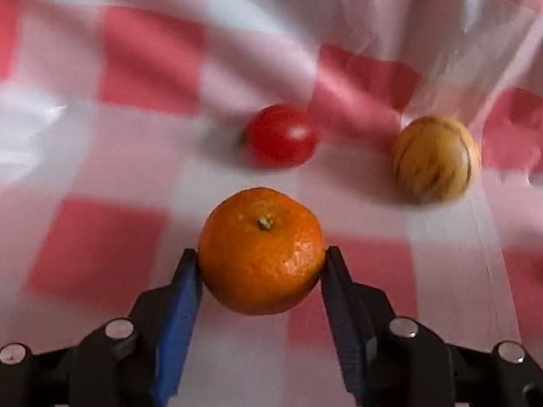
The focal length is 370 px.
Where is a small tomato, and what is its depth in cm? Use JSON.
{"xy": [282, 144], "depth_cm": 16.6}
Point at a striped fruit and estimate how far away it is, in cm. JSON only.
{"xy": [435, 159], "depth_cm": 15.3}
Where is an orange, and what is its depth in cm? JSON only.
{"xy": [262, 251], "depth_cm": 10.2}
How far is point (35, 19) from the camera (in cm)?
16.1
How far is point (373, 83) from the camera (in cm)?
18.5
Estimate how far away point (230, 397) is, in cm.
10.7
